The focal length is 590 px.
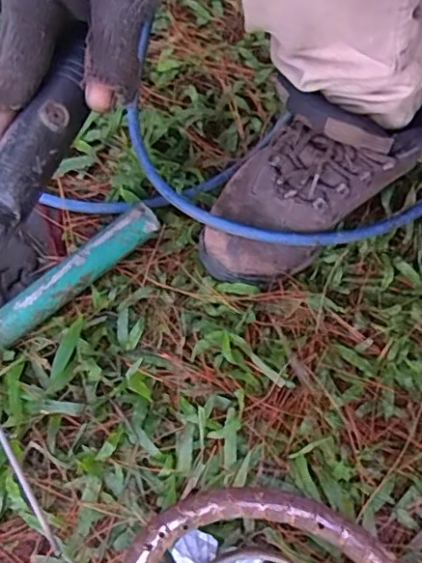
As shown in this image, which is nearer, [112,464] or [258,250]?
[112,464]

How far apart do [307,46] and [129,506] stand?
1.190 feet

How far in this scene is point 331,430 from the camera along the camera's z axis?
1.637 feet

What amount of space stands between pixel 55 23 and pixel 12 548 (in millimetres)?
380

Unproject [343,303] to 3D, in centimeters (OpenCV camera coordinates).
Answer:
(11.7, 2.1, 54.3)

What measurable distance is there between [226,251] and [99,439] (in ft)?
0.64

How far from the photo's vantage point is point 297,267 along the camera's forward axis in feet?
1.82

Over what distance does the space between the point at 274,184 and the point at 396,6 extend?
190 mm

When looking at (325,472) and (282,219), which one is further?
(282,219)

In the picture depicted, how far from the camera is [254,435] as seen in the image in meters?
0.49

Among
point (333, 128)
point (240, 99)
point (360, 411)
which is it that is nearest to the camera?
point (333, 128)

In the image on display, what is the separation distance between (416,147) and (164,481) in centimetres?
32.9

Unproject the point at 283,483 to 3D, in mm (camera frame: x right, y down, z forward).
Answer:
(57, 163, 478)

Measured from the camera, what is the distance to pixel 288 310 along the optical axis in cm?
53.3

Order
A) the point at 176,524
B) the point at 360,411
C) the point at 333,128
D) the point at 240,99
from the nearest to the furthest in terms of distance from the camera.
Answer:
the point at 176,524, the point at 333,128, the point at 360,411, the point at 240,99

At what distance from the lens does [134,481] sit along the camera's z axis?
464mm

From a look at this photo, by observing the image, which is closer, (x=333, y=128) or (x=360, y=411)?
(x=333, y=128)

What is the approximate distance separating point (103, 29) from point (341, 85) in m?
0.18

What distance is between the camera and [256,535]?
446 millimetres

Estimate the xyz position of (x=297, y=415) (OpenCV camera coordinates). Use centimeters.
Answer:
(7.1, 11.3, 50.0)

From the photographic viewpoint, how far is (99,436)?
0.49 m

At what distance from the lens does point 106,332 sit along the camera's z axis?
20.35 inches

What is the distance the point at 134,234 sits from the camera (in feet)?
1.71
